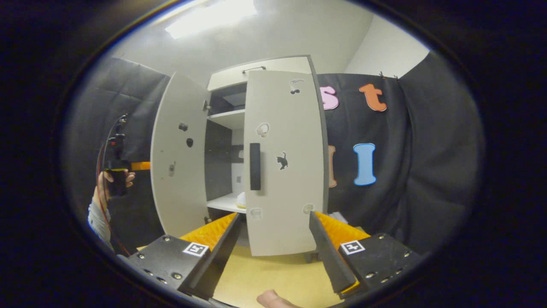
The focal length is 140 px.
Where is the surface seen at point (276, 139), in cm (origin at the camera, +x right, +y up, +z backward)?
(0.6, 6.0, -41.1)

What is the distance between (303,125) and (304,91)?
0.509 ft

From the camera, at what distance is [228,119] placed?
2.065ft

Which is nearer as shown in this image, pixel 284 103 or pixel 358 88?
pixel 284 103

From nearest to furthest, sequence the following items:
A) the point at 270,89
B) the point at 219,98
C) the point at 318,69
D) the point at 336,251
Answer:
the point at 336,251 < the point at 270,89 < the point at 219,98 < the point at 318,69

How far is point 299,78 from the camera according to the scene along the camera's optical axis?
431 mm

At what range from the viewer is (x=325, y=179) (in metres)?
0.414

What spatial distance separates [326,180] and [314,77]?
45.3 centimetres

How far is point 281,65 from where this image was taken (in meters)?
0.495

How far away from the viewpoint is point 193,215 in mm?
424

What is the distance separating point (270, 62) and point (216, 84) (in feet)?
0.984

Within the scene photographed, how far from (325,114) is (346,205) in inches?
29.37

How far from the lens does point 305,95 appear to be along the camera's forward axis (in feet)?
1.410

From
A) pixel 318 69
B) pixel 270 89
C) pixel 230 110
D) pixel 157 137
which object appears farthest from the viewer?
pixel 318 69

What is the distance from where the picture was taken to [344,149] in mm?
834

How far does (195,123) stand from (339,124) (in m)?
0.858

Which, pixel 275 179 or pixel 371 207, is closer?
pixel 275 179

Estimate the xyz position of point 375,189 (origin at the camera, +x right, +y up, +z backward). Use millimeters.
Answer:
(715, -260, -751)

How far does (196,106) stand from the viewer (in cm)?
47.2

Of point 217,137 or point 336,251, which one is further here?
point 217,137

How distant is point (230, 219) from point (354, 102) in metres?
1.055

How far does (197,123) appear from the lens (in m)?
0.491

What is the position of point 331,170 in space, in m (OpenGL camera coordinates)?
(0.386, -0.097, -0.860)
